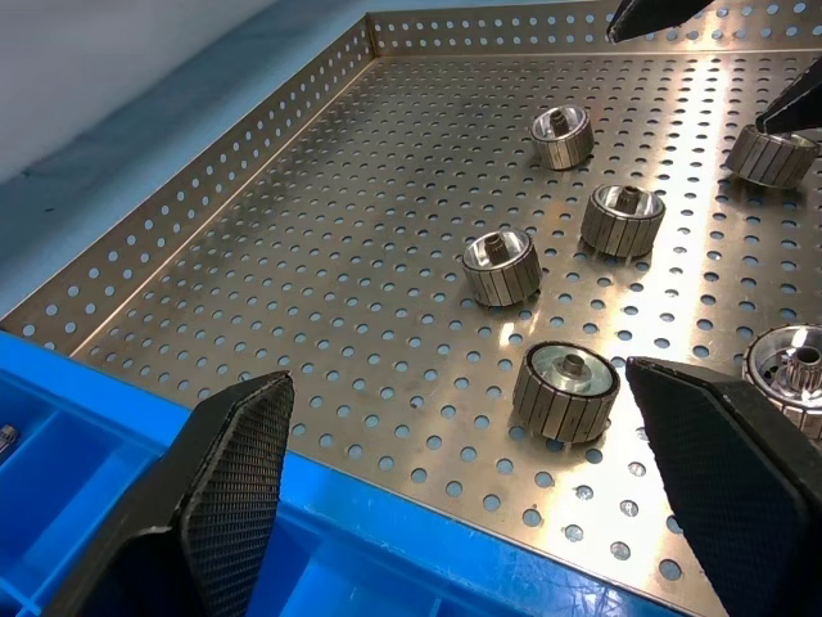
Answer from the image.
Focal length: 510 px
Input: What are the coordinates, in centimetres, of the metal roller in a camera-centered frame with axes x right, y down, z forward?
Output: [5.8, 2.8, 18.8]
